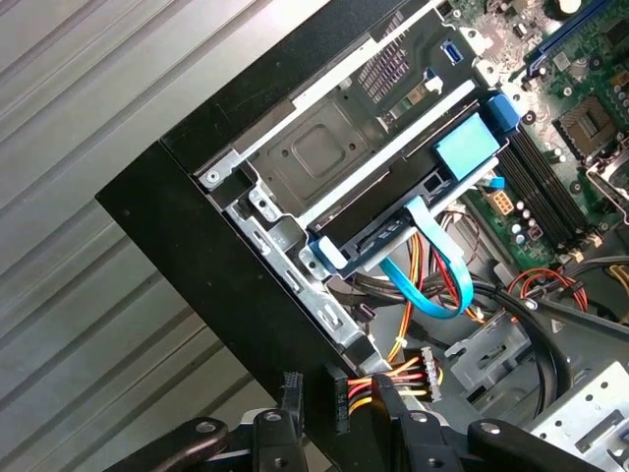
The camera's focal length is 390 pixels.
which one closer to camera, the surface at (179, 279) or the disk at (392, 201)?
The surface at (179, 279)

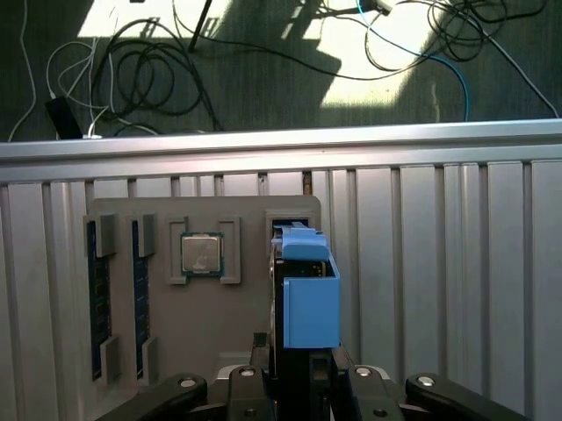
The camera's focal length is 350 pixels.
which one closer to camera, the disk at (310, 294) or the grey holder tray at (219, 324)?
The disk

